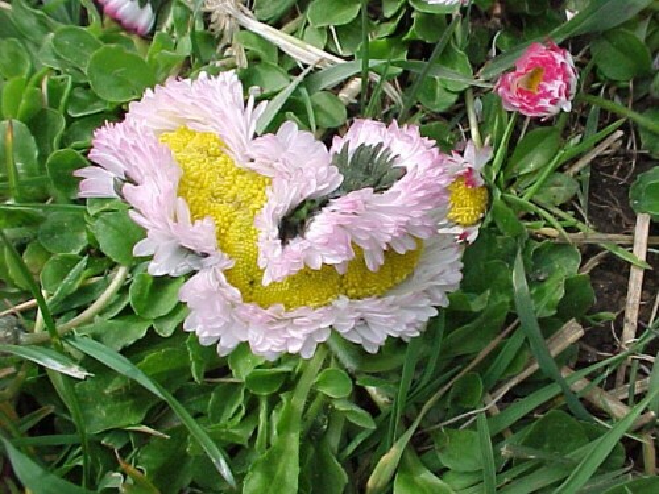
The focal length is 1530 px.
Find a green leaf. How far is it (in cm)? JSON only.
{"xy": [158, 393], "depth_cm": 31.2}
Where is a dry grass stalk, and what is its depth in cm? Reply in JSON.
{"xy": [634, 291], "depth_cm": 35.0}
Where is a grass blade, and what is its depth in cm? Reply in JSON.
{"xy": [539, 339], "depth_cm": 32.3}
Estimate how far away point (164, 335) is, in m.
0.33
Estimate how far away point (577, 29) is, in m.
0.35
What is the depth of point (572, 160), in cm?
35.9
